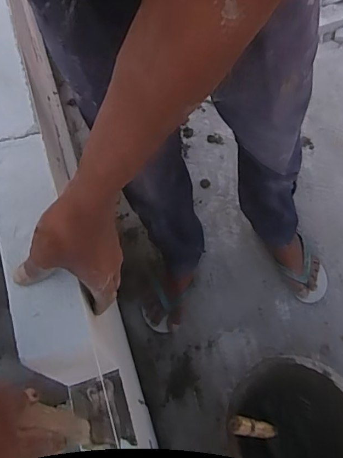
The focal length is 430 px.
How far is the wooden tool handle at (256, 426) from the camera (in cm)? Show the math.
Edges: (229, 424), (277, 433)
Physical size ≈ 9.1 cm
Apparent size = √((277 - 229)² + (433 - 424)²) = 49 px
Distance from the camera = focal length · physical size / apparent size = 430 · 9.1 / 49 = 79.9 cm
